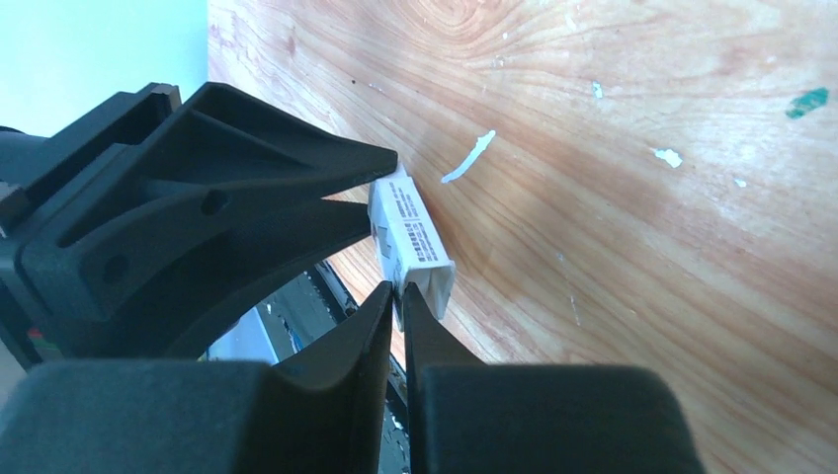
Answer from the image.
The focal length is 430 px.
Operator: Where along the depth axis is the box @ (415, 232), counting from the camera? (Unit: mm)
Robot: Looks like 157 millimeters.
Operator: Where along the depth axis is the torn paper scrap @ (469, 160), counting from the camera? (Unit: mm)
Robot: Looks like 156 millimeters.
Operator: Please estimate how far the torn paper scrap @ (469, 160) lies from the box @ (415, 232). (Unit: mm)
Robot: 33 millimeters
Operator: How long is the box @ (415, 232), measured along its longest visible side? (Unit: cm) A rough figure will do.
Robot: 6 centimeters or so.
